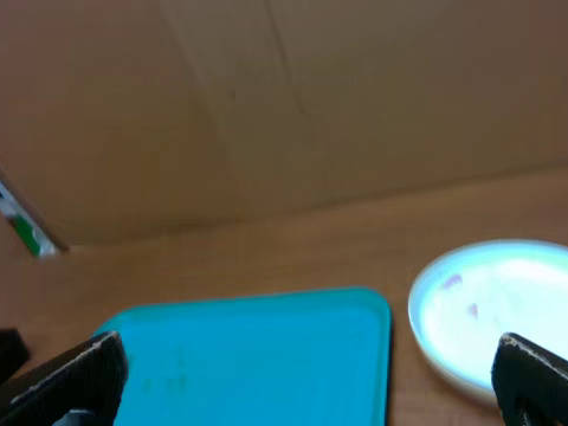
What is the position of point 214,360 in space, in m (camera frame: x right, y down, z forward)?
(-0.077, 0.167, 0.439)

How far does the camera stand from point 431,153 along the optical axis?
584 millimetres

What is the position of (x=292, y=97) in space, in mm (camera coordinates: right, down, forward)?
(15, -181, 602)

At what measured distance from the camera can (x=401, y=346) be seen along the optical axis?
365mm

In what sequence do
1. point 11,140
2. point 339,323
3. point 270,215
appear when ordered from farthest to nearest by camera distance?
point 11,140, point 270,215, point 339,323

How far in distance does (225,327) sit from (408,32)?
1.496ft

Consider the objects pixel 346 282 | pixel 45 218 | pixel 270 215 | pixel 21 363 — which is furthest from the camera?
pixel 45 218

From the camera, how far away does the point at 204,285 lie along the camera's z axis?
0.592m

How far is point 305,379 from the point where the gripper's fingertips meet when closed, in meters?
0.305

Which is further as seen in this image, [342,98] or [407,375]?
[342,98]

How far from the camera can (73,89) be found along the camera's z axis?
710mm

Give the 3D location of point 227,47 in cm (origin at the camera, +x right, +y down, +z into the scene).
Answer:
(-8.5, -25.2, 58.9)

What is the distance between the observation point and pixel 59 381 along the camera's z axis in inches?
2.90

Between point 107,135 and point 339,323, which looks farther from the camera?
point 107,135

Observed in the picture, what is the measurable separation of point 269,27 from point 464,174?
37.1 centimetres

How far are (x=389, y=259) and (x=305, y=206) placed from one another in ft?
0.808

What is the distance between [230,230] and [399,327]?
1.385 feet

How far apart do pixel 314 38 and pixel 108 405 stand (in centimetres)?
54.9

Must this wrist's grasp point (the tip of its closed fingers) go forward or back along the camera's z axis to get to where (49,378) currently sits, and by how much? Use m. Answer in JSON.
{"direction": "back", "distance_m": 0.023}

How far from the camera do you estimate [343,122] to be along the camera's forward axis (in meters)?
0.600

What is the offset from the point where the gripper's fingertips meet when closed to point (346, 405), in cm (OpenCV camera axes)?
(4.9, 13.4, 23.7)

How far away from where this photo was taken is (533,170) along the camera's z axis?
1.804 feet

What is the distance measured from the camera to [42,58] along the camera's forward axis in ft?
2.277

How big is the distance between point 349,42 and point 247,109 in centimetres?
19.5

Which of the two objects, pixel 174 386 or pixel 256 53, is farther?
pixel 256 53

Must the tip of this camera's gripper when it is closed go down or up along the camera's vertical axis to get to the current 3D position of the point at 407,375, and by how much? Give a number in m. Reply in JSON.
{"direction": "down", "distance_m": 0.111}

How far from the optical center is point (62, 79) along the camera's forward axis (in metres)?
0.706
